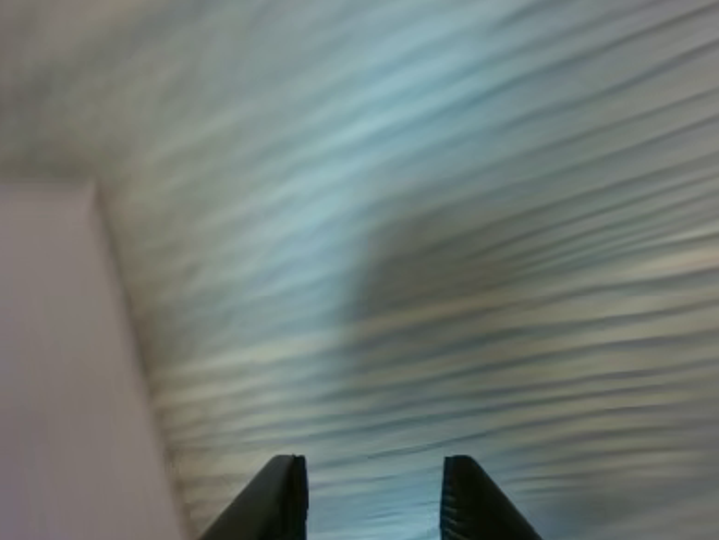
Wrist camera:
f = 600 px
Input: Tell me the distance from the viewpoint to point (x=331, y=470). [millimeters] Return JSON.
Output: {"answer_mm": 197}
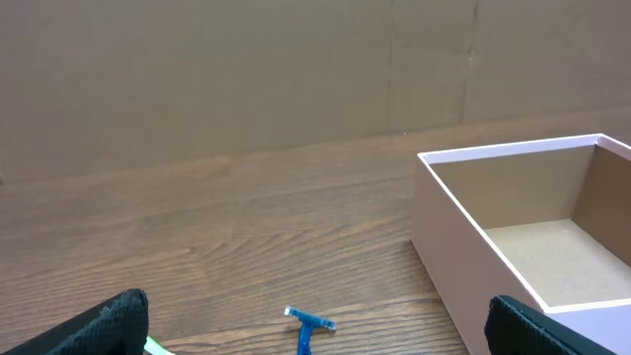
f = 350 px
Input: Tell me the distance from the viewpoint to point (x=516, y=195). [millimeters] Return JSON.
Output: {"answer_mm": 353}
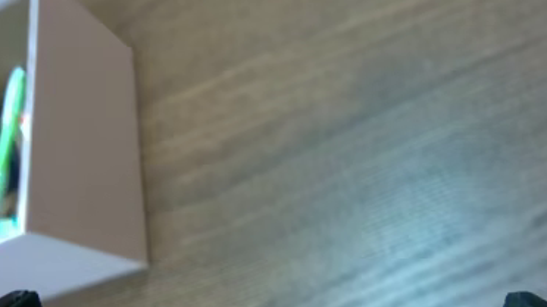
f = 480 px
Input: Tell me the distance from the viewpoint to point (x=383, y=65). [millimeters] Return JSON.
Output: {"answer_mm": 300}
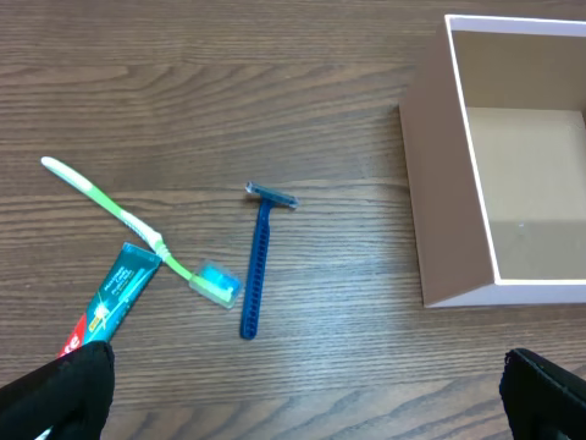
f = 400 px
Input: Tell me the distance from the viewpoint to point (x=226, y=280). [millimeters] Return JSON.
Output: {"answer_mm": 288}
